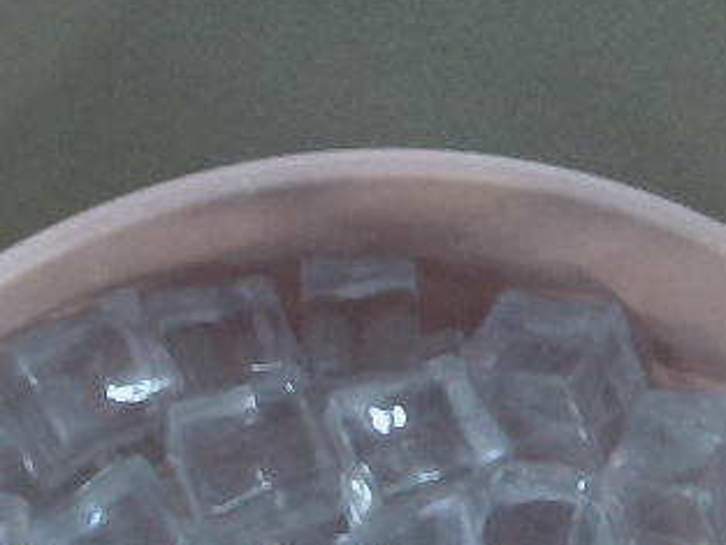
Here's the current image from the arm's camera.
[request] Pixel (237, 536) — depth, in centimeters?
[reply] 17.3
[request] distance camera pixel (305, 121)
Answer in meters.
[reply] 0.235
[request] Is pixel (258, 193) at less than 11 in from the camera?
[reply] Yes
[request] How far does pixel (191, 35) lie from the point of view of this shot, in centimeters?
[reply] 23.1
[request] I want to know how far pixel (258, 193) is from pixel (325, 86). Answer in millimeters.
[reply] 102
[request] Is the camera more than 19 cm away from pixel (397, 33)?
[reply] Yes
